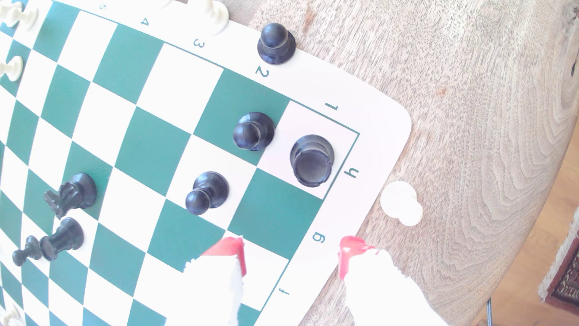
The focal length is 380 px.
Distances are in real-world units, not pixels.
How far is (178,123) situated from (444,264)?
6.45 inches

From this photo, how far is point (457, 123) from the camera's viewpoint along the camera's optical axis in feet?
0.58

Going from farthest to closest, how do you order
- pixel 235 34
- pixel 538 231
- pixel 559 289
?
pixel 559 289
pixel 538 231
pixel 235 34

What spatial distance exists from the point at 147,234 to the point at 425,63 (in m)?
0.17

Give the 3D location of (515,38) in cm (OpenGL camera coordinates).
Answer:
(12.4, 7.8, -16.9)

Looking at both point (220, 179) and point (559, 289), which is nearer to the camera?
point (220, 179)

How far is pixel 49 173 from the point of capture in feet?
0.61

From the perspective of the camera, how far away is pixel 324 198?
0.604 ft

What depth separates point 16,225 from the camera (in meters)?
0.19

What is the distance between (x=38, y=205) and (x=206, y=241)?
0.13m

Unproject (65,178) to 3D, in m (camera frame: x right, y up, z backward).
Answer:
(-0.148, -0.005, -0.185)

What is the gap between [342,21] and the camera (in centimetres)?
17.1

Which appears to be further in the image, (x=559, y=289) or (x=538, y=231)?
(x=559, y=289)

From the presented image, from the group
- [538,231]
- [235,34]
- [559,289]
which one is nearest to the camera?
[235,34]

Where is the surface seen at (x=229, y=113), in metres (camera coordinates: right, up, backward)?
(-0.037, 0.028, -0.179)

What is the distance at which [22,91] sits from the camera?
17.7 cm

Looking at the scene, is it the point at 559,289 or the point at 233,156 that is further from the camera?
the point at 559,289

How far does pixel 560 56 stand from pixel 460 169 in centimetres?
11.1

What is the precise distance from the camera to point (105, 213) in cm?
18.8

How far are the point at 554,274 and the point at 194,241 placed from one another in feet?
1.36

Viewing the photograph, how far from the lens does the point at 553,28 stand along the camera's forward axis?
16.7 cm

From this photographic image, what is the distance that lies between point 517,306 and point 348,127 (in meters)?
0.33

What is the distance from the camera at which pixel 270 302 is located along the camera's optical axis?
7.67 inches
